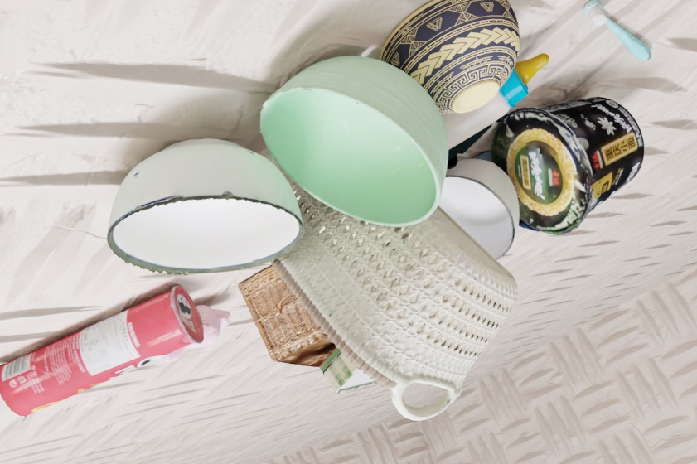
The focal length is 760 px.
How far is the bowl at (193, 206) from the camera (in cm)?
61.3
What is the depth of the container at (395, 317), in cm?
70.1
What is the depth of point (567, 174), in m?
0.76
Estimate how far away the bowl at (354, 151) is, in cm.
58.2
